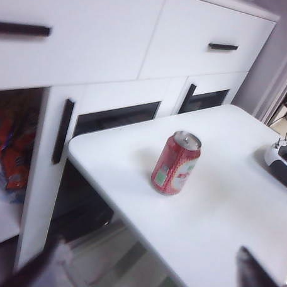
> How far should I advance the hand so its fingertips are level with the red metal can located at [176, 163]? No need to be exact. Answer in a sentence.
The axial distance from the jaws to the red metal can located at [176, 163] is 340 millimeters.
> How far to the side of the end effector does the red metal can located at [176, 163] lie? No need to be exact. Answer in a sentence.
Taken left-right from the claw, the red metal can located at [176, 163] is located 8 millimeters to the right.
